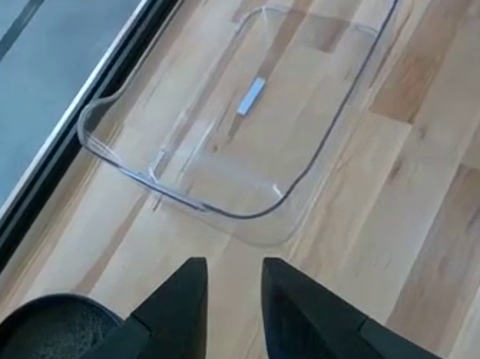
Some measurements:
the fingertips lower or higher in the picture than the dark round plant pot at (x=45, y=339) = higher
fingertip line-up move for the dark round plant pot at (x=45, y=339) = left 11 centimeters, down 14 centimeters
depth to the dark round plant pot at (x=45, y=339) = 31 centimeters
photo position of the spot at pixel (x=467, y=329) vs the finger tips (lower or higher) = lower
